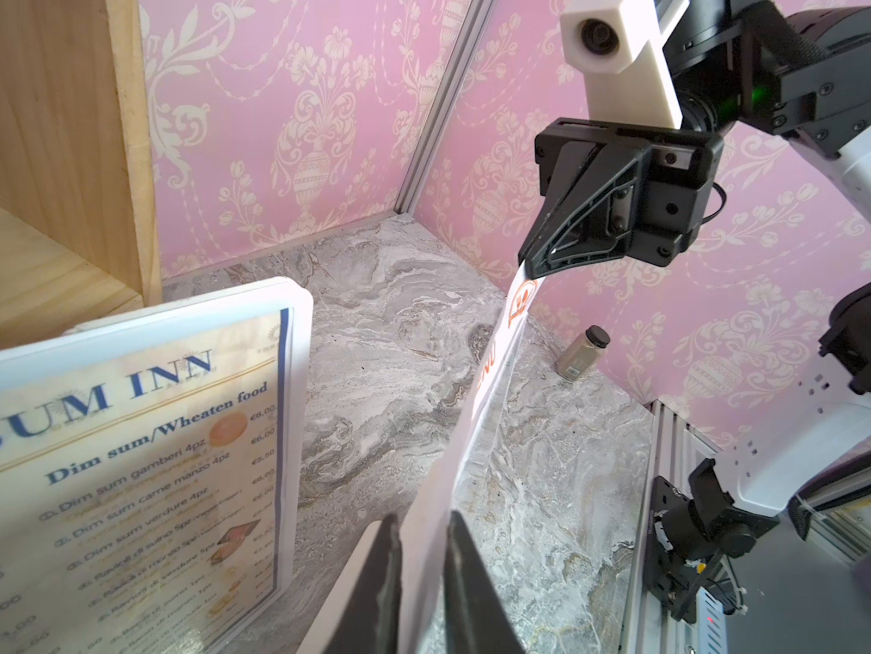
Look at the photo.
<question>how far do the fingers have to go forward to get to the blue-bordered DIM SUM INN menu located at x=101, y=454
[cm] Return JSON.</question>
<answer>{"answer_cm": 4.3}</answer>
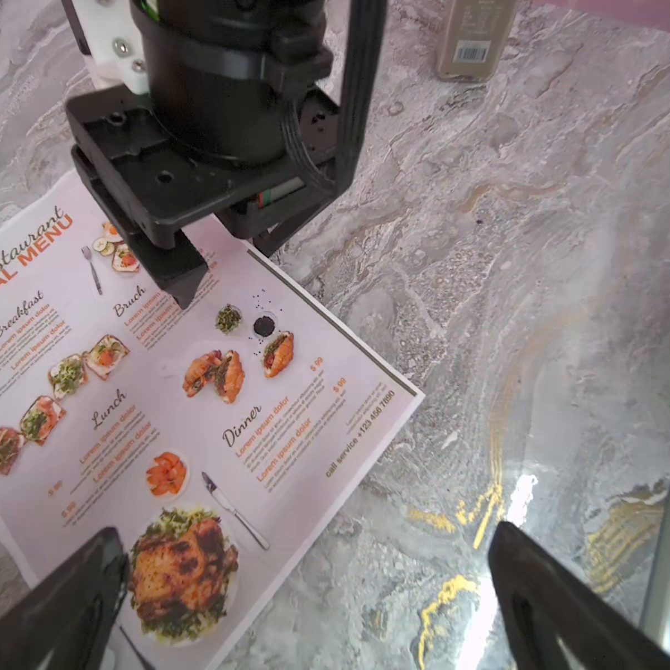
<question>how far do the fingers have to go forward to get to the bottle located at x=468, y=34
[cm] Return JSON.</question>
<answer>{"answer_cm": 25.4}</answer>
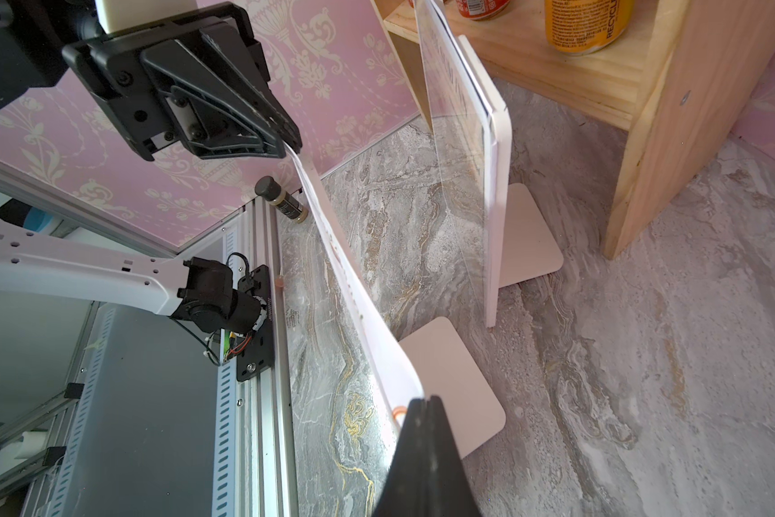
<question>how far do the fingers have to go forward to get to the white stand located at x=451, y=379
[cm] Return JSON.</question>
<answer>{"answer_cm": 21.2}</answer>
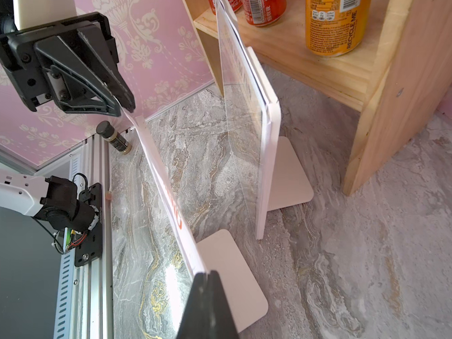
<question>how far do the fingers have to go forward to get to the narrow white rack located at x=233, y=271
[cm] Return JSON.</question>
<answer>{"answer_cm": 21.1}</answer>
